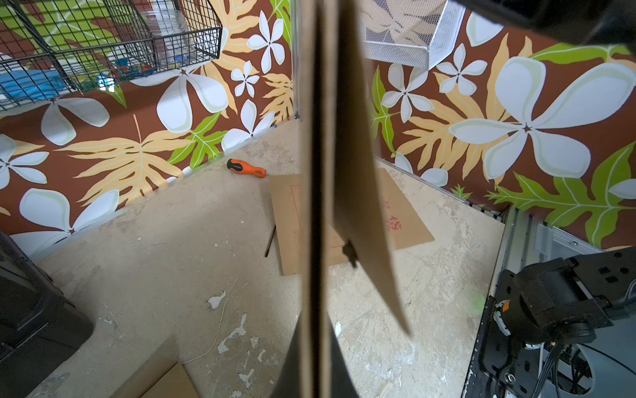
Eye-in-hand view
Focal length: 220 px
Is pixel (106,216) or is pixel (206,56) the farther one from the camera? I'd go with pixel (106,216).
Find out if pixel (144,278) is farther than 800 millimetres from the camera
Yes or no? no
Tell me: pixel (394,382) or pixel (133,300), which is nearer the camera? Pixel (394,382) is nearer.
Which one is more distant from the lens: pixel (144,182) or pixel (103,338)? Farther: pixel (144,182)
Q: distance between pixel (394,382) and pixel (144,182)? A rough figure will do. Best guess: 670 millimetres.
